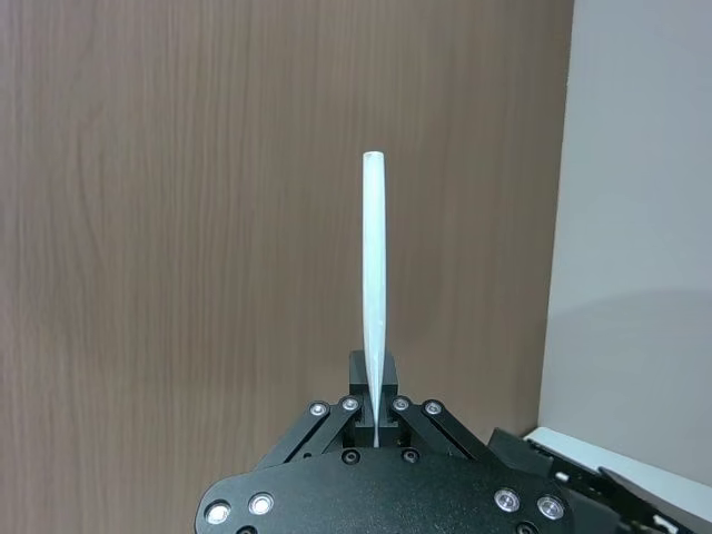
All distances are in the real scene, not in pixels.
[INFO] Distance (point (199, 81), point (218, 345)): 18.6 cm.
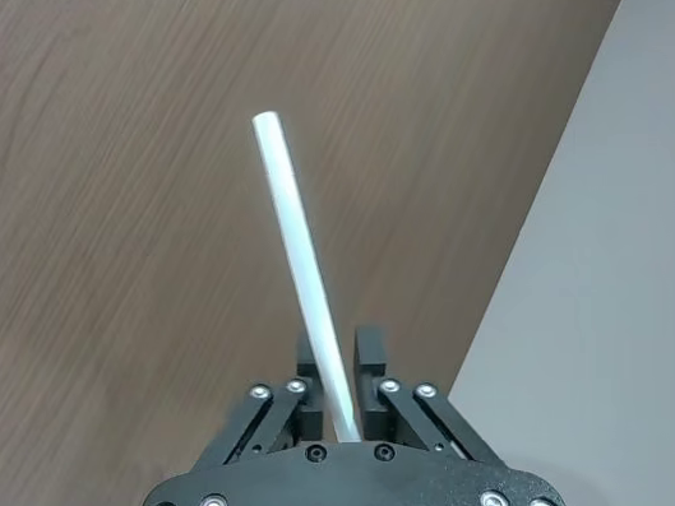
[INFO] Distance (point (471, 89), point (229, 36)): 29.0 cm.
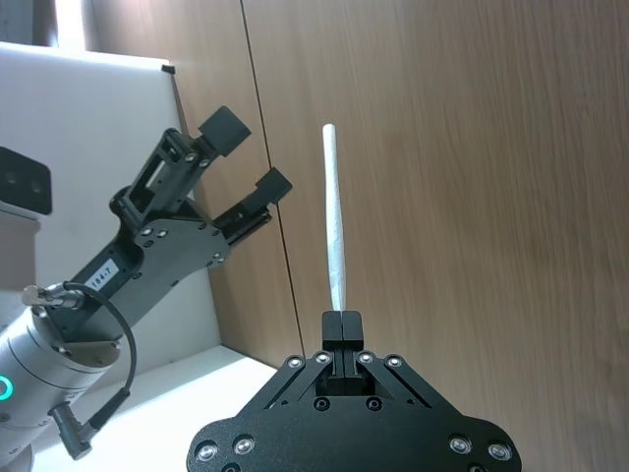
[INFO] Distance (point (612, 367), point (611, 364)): 0.2 cm.
